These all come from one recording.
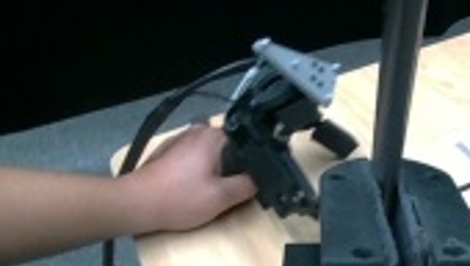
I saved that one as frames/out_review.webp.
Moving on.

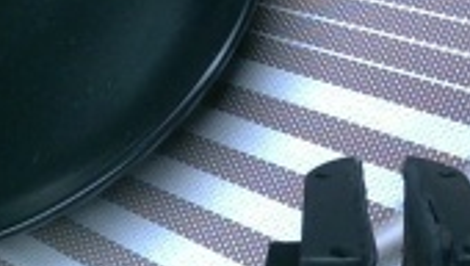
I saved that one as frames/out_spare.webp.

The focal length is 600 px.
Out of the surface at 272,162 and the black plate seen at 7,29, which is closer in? the surface at 272,162
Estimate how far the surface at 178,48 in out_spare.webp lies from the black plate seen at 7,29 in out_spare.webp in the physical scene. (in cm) 8.8cm
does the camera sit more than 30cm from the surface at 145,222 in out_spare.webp no
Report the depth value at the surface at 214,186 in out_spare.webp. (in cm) 19.9cm
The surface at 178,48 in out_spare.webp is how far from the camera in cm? 22.3cm
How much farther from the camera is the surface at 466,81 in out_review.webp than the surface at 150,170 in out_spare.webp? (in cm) 39.7cm
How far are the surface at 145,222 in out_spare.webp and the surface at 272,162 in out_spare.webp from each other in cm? 4.7cm
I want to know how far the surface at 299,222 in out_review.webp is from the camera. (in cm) 49.3cm
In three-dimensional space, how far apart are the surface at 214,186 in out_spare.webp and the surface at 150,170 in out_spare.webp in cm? 2.6cm
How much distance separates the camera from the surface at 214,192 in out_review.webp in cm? 49.2cm
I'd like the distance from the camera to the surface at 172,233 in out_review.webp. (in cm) 51.0cm
